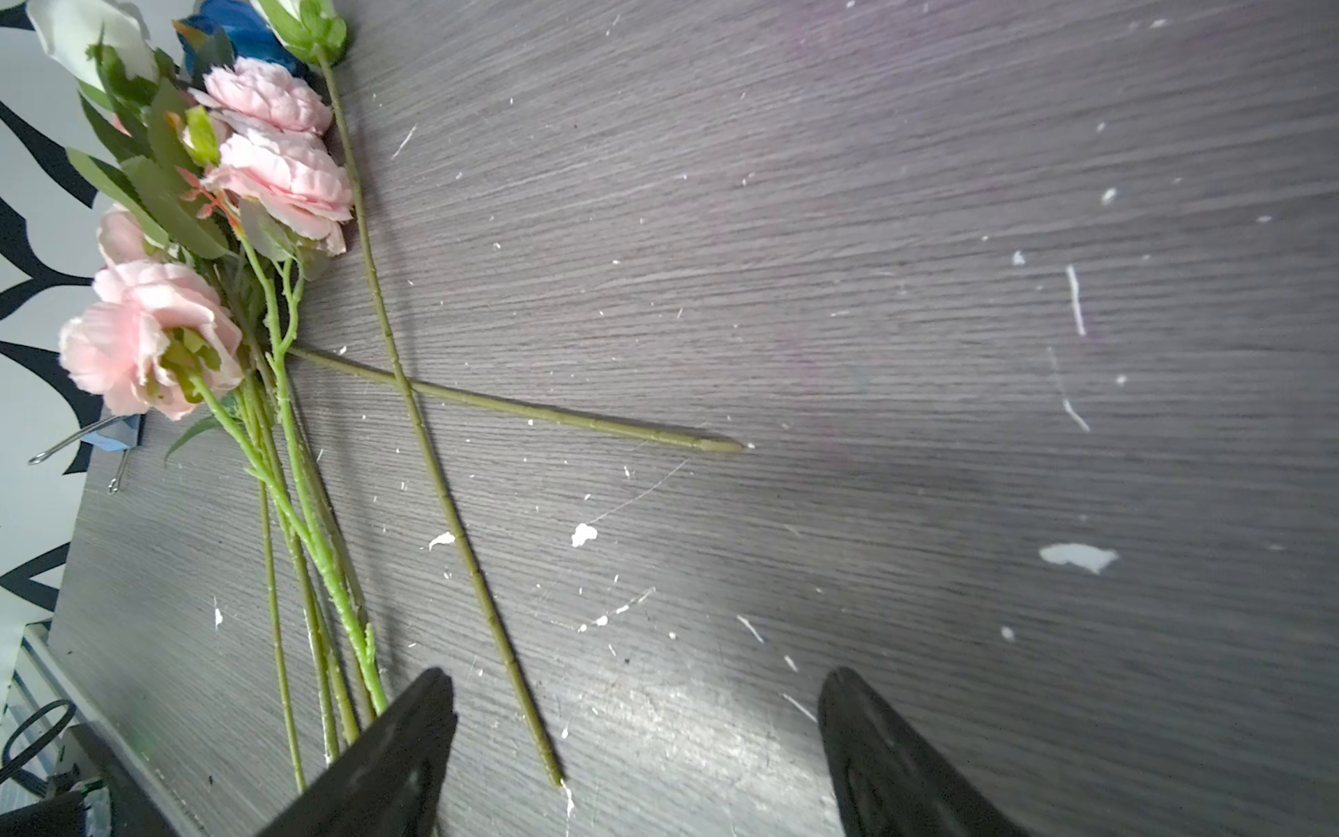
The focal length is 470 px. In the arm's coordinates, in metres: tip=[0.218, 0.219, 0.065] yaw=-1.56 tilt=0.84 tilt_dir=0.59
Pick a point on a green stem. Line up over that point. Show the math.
Green stem: at (546, 413)
Where the gripper would land: (732, 635)
Error right in the image: about -0.072 m
Error up in the image: about 0.072 m
Image right, in the arm's axes = (cos(yaw), sin(yaw)) = (cos(-1.56), sin(-1.56)) = (0.011, -1.000)
Image up, in the arm's axes = (-sin(yaw), cos(yaw)) = (1.000, 0.011)
Move = error right * image right + error up * image up = -0.072 * (0.011, -1.000) + 0.072 * (1.000, 0.011) = (0.071, 0.073) m
Goal = tip + move = (0.218, 0.219) + (0.071, 0.073) = (0.289, 0.292) m
Length of the move = sqrt(0.071^2 + 0.073^2) = 0.102 m
Lined up to begin with (within 0.02 m)? 0.102 >= 0.02, so no
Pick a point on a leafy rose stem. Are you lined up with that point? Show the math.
Leafy rose stem: at (323, 59)
Where the gripper would land: (732, 635)
Error right in the image: about -0.250 m
Error up in the image: about 0.311 m
Image right, in the arm's axes = (cos(yaw), sin(yaw)) = (cos(-1.56), sin(-1.56)) = (0.011, -1.000)
Image up, in the arm's axes = (-sin(yaw), cos(yaw)) = (1.000, 0.011)
Move = error right * image right + error up * image up = -0.250 * (0.011, -1.000) + 0.311 * (1.000, 0.011) = (0.308, 0.253) m
Goal = tip + move = (0.218, 0.219) + (0.308, 0.253) = (0.526, 0.472) m
Length of the move = sqrt(0.308^2 + 0.253^2) = 0.399 m
Lined up (within 0.02 m)? 0.399 >= 0.02, so no
